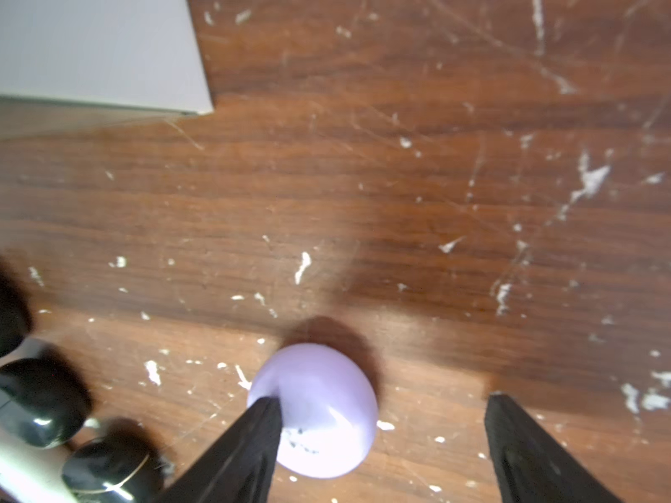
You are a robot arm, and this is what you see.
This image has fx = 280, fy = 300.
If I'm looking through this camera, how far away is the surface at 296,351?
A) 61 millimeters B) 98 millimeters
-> B
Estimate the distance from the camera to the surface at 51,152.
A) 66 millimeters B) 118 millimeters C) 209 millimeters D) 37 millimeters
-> B
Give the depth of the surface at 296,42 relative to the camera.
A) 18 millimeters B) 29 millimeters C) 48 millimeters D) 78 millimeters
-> D
